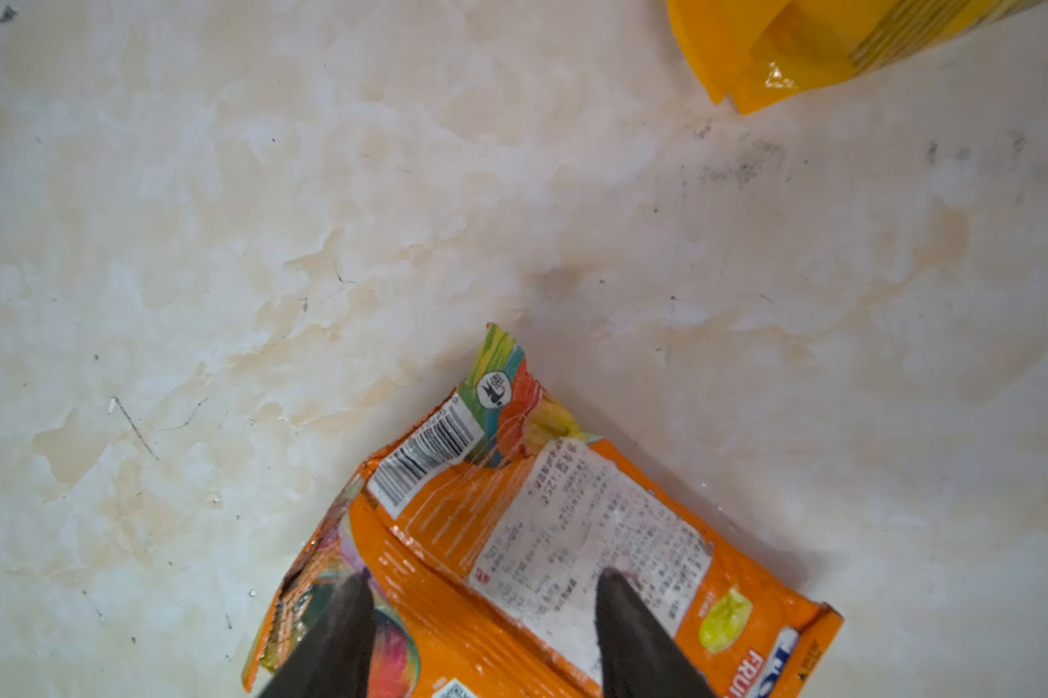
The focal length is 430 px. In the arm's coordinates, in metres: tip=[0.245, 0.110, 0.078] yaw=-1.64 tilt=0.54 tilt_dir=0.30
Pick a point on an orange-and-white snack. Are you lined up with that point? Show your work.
Orange-and-white snack: at (549, 516)
Going straight down, the gripper lands at: (498, 541)
Offset right in the picture ≈ 0.015 m
Offset up in the picture ≈ 0.006 m
Picture right, in the arm's axes = (cos(yaw), sin(yaw)) = (cos(-1.64), sin(-1.64)) = (-0.069, -0.998)
Picture up, in the arm's axes = (-sin(yaw), cos(yaw)) = (0.998, -0.069)
Move = offset right * picture right + offset up * picture up = 0.015 * (-0.069, -0.998) + 0.006 * (0.998, -0.069) = (0.005, -0.015) m
Goal = tip + move = (0.245, 0.110) + (0.005, -0.015) = (0.250, 0.095) m
Distance to move = sqrt(0.005^2 + (-0.015)^2) = 0.016 m
Lined up (within 0.02 m)? 0.016 < 0.02, so yes
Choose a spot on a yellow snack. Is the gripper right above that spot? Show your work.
Yellow snack: at (819, 40)
Going straight down, the gripper lands at: (498, 541)
Offset right in the picture ≈ 0.089 m
Offset up in the picture ≈ 0.129 m
Picture right, in the arm's axes = (cos(yaw), sin(yaw)) = (cos(-1.64), sin(-1.64)) = (-0.069, -0.998)
Picture up, in the arm's axes = (-sin(yaw), cos(yaw)) = (0.998, -0.069)
Move = offset right * picture right + offset up * picture up = 0.089 * (-0.069, -0.998) + 0.129 * (0.998, -0.069) = (0.123, -0.098) m
Goal = tip + move = (0.245, 0.110) + (0.123, -0.098) = (0.368, 0.012) m
Distance to move = sqrt(0.123^2 + (-0.098)^2) = 0.157 m
Lined up (within 0.02 m)? 0.157 >= 0.02, so no
